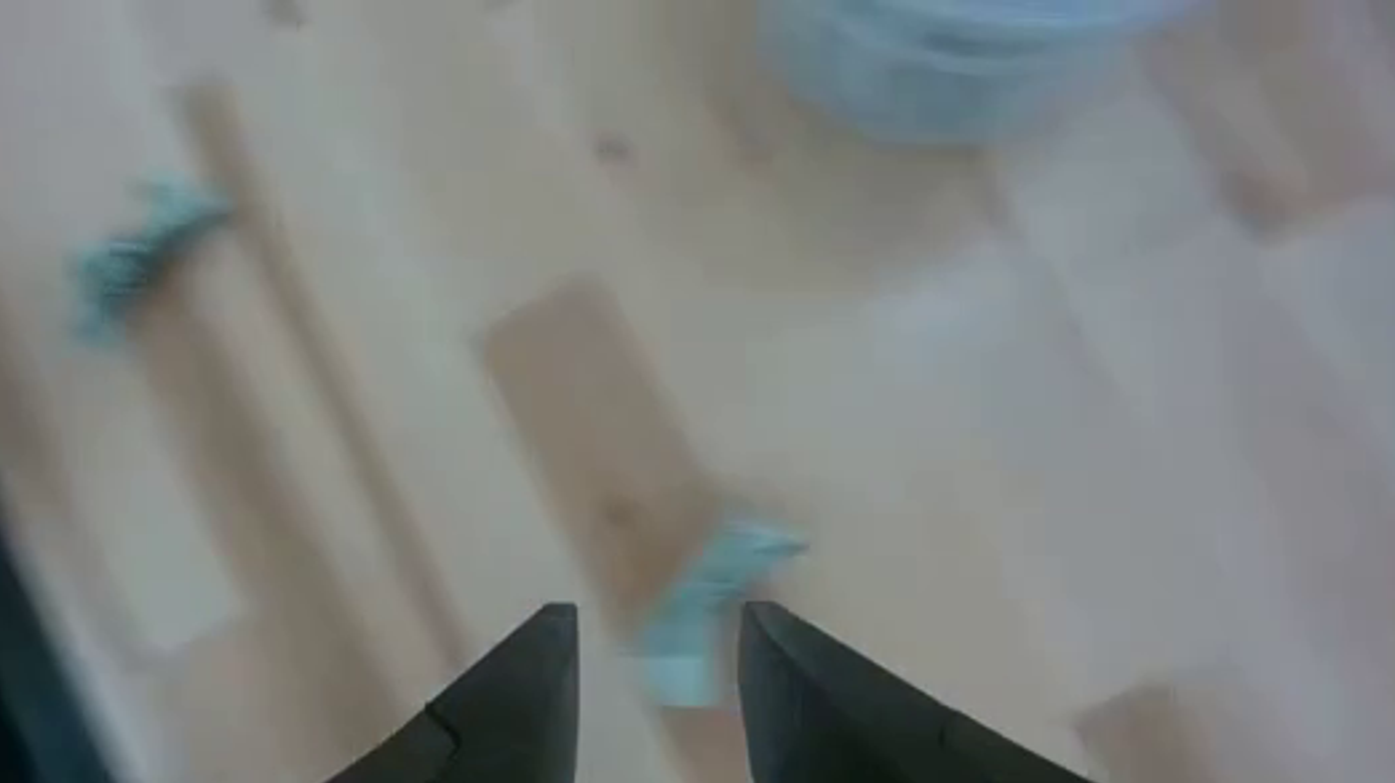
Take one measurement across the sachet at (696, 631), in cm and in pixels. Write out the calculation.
True size ≈ 5.2 cm
Edge pixels: (657, 700), (759, 522)
Size in the image = √((759 − 657)² + (700 − 522)²) = 205 px
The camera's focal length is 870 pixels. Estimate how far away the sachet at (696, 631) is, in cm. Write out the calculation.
Depth = focal length × true size / size in the image = 870 × 5.2 / 205 = 22.1 cm
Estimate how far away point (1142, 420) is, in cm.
20.6
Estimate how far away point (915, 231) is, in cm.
21.3
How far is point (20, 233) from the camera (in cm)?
24.6
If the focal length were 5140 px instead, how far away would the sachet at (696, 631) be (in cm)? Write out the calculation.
Depth = focal length × true size / size in the image = 5140 × 5.2 / 205 = 130.4 cm
